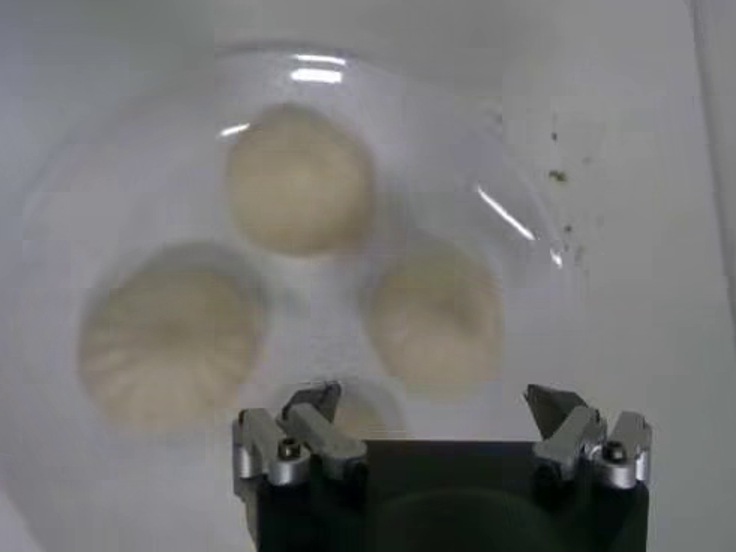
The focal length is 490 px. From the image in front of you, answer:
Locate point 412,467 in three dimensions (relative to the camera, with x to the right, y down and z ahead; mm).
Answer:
(14, 60, 152)

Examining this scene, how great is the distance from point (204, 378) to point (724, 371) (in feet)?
1.203

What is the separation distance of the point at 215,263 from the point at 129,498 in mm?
126

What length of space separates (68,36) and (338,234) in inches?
7.14

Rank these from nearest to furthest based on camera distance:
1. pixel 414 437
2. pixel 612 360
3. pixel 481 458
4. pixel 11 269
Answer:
pixel 481 458 < pixel 11 269 < pixel 414 437 < pixel 612 360

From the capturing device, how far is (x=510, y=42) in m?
0.341

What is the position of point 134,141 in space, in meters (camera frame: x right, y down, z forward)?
(-0.119, -0.069, 0.263)

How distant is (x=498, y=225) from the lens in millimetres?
316

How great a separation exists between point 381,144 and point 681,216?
0.241 m

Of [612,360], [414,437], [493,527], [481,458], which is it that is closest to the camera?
[493,527]

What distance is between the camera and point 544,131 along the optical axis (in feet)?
1.111

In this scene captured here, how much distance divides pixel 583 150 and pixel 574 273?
9.2 centimetres

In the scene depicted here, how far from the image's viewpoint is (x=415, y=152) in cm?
30.5

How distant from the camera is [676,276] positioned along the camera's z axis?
1.140 feet

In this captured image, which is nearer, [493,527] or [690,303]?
[493,527]

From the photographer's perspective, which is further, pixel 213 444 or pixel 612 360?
pixel 612 360

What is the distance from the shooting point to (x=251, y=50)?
302mm

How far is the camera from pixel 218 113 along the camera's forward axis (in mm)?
275

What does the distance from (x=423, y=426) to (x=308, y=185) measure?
0.159 meters

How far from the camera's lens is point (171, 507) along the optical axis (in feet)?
0.858

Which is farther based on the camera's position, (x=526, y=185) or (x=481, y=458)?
(x=526, y=185)

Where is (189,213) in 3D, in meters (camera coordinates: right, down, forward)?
(-0.095, -0.034, 0.274)

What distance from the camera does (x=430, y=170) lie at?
0.308 meters
